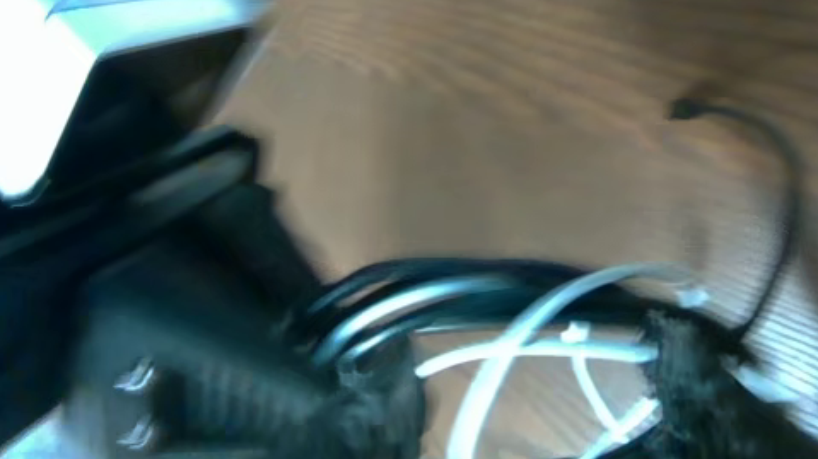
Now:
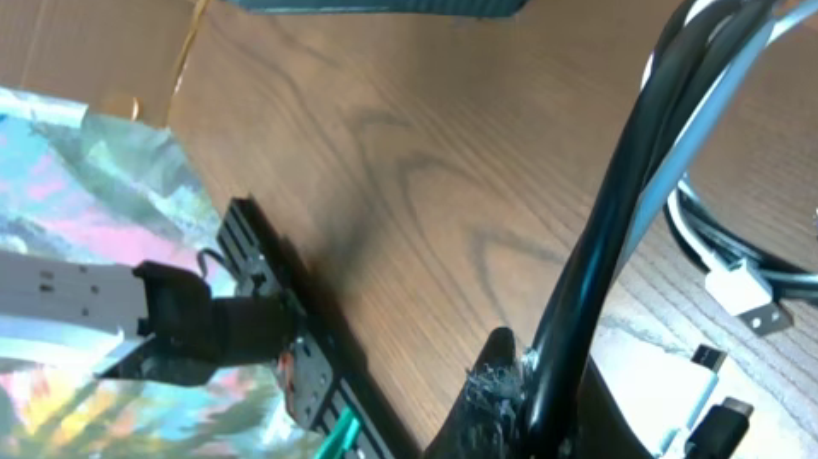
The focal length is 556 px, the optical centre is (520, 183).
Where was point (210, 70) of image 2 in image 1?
hidden
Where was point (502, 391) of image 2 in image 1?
on the gripper
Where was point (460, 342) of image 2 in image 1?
out of view
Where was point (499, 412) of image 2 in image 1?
on the gripper
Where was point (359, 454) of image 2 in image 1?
out of view
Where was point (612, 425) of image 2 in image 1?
on the gripper
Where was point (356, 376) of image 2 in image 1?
out of view
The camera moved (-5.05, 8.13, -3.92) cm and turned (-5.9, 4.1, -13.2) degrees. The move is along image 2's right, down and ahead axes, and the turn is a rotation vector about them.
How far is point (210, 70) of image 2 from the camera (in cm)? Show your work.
Match in image 1: hidden, so can't triangulate
Estimated depth: about 80.2 cm
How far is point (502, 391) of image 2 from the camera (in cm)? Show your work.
Match in image 1: it moves with the camera, so can't triangulate
Estimated depth: about 7.1 cm
